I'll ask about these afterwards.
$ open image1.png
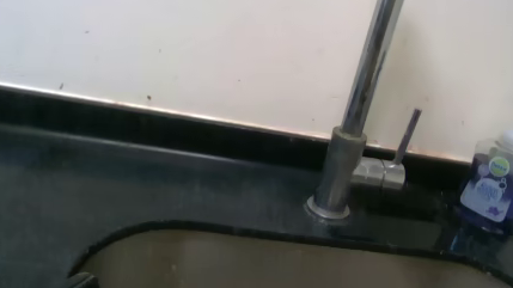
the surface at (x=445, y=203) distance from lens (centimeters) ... 47.0
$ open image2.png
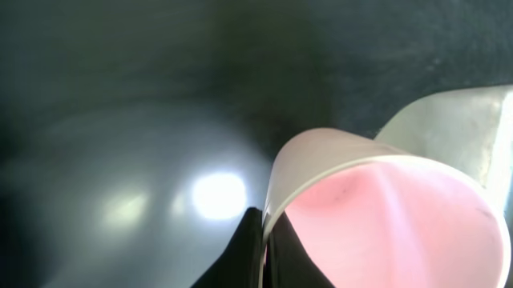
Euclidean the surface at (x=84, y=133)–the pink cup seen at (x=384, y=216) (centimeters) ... 18.2
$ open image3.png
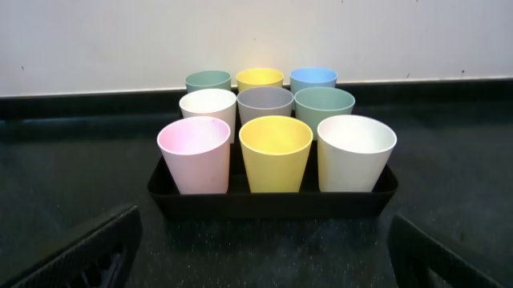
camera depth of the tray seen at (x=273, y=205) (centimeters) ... 27.5
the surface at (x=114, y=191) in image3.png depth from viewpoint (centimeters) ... 33.5
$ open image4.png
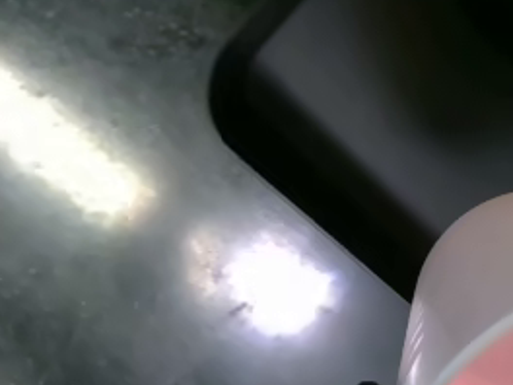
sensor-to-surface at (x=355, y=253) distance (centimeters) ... 23.2
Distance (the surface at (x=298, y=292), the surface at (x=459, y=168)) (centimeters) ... 7.6
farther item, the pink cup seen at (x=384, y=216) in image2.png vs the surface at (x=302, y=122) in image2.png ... surface at (x=302, y=122) in image2.png
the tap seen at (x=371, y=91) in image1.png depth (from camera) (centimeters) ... 36.5
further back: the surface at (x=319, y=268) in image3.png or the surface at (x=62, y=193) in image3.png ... surface at (x=62, y=193) in image3.png
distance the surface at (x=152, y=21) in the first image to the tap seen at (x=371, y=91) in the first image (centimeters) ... 24.9
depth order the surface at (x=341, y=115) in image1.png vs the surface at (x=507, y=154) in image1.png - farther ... surface at (x=341, y=115) in image1.png
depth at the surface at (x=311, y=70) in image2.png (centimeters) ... 19.0
